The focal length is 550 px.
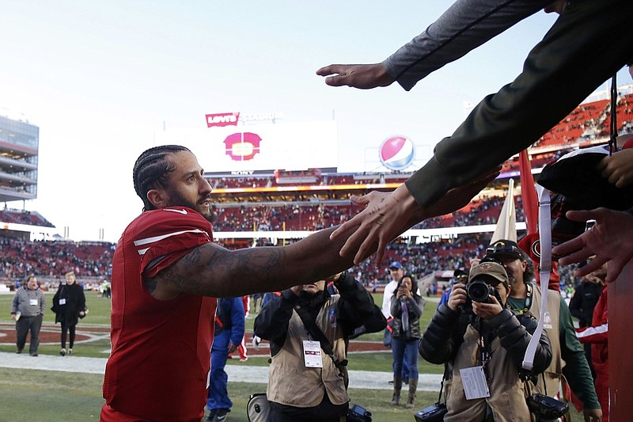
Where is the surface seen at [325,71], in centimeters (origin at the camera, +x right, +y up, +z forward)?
(3, 47, 187)

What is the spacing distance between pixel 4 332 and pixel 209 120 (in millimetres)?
44215

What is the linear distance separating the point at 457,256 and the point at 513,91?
48.5m

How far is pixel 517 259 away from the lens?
408 cm

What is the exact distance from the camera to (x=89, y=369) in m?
10.2

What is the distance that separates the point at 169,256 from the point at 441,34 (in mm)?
1378

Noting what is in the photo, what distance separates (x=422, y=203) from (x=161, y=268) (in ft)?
4.31

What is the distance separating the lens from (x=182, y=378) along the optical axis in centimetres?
240

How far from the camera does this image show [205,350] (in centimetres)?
254

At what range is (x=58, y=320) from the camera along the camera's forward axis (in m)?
12.4

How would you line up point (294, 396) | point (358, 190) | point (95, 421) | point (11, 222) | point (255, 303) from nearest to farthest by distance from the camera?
point (294, 396)
point (95, 421)
point (255, 303)
point (358, 190)
point (11, 222)

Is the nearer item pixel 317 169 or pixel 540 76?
pixel 540 76

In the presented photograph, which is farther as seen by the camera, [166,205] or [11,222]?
[11,222]

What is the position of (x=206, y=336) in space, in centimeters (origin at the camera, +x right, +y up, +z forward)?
(-51, -58, 256)

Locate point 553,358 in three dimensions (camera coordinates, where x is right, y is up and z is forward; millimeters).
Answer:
(1700, -1056, 3969)

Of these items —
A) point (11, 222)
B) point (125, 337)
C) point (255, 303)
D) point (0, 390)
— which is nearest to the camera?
point (125, 337)

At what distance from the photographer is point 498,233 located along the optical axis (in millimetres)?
8969

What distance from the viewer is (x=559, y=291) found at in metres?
4.41

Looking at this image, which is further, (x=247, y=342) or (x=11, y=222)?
(x=11, y=222)

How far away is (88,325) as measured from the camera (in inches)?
720

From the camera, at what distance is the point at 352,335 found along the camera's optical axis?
481cm

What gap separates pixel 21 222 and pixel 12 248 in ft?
39.1

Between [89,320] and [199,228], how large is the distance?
19.7 metres
